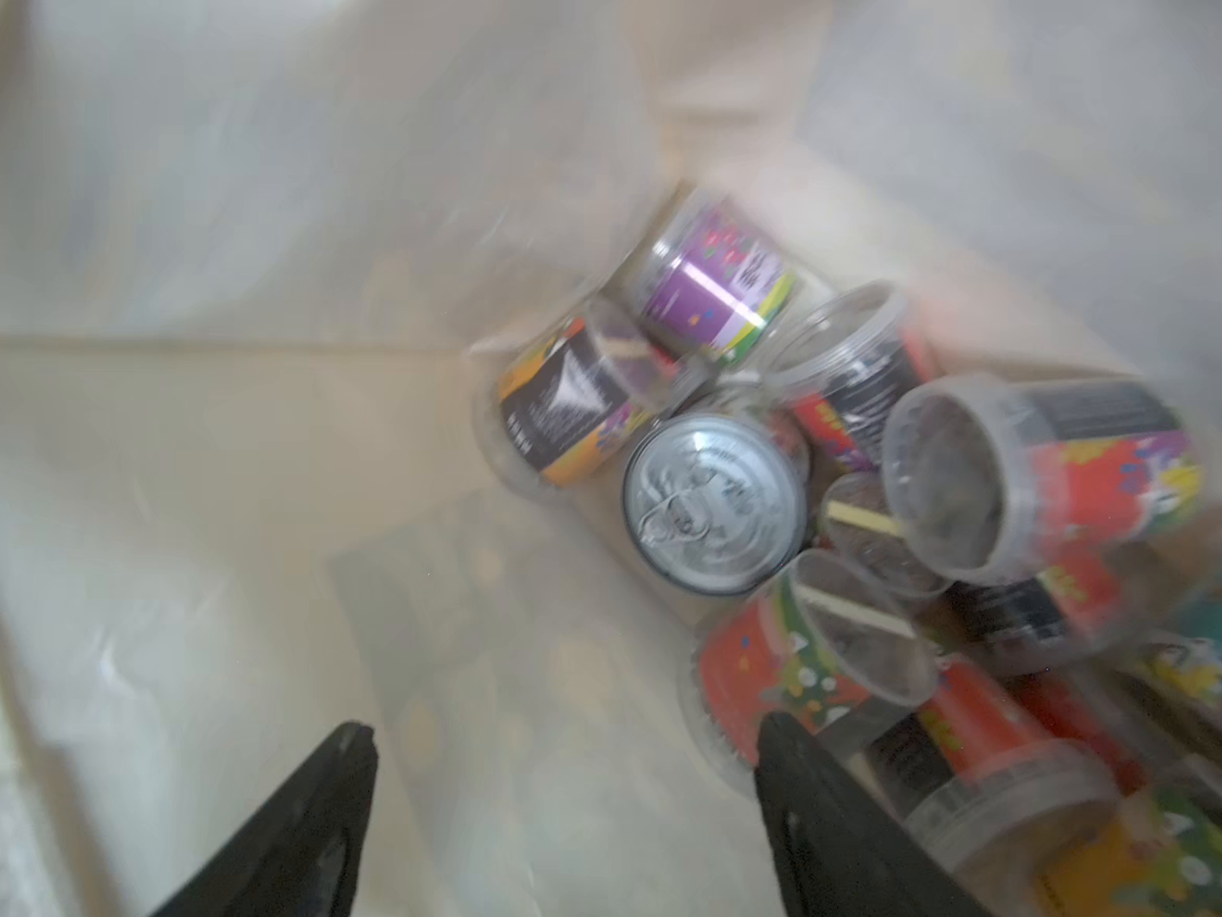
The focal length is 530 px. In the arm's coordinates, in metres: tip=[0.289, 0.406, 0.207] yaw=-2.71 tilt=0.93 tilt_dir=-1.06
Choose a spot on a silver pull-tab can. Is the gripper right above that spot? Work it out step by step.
Silver pull-tab can: at (713, 508)
Spot straight below the gripper: (601, 744)
Error right in the picture ~ 0.047 m
Error up in the picture ~ 0.080 m
Picture right, in the arm's axes = (cos(yaw), sin(yaw)) = (cos(-2.71), sin(-2.71)) = (-0.908, -0.418)
Picture up, in the arm's axes = (-sin(yaw), cos(yaw)) = (0.418, -0.908)
Move = error right * picture right + error up * picture up = 0.047 * (-0.908, -0.418) + 0.080 * (0.418, -0.908) = (-0.009, -0.092) m
New position = tip + move = (0.289, 0.406) + (-0.009, -0.092) = (0.280, 0.314) m
Length of the move = sqrt((-0.009)**2 + (-0.092)**2) = 0.092 m
Lined up (within 0.02 m)? 0.092 >= 0.02, so no
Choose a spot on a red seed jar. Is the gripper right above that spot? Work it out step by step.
Red seed jar: at (808, 672)
Spot straight below the gripper: (601, 744)
Error right in the picture ~ 0.069 m
Error up in the picture ~ 0.020 m
Picture right, in the arm's axes = (cos(yaw), sin(yaw)) = (cos(-2.71), sin(-2.71)) = (-0.908, -0.418)
Picture up, in the arm's axes = (-sin(yaw), cos(yaw)) = (0.418, -0.908)
Move = error right * picture right + error up * picture up = 0.069 * (-0.908, -0.418) + 0.020 * (0.418, -0.908) = (-0.054, -0.047) m
New position = tip + move = (0.289, 0.406) + (-0.054, -0.047) = (0.235, 0.359) m
Length of the move = sqrt((-0.054)**2 + (-0.047)**2) = 0.072 m
Lined up (within 0.02 m)? 0.072 >= 0.02, so no
